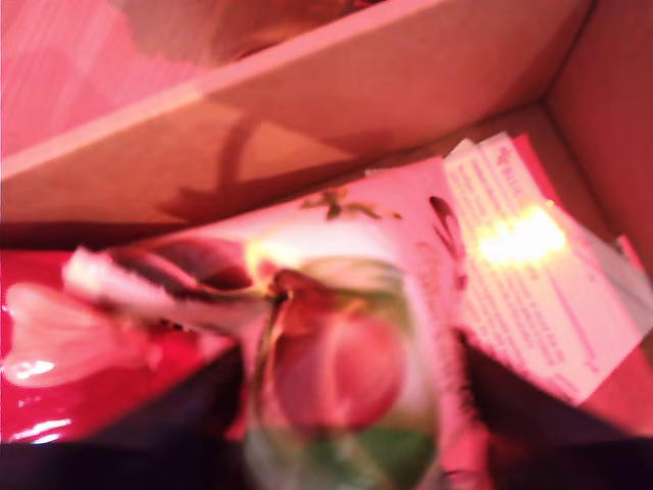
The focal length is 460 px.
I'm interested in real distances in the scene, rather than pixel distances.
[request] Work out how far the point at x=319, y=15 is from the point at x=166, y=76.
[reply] ~6.3 cm.
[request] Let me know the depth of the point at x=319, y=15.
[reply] ~17.5 cm.
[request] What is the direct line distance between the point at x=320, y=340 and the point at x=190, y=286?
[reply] ~3.3 cm.
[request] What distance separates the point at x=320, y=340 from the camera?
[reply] ~8.9 cm.
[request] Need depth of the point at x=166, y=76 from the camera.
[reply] ~18.1 cm.
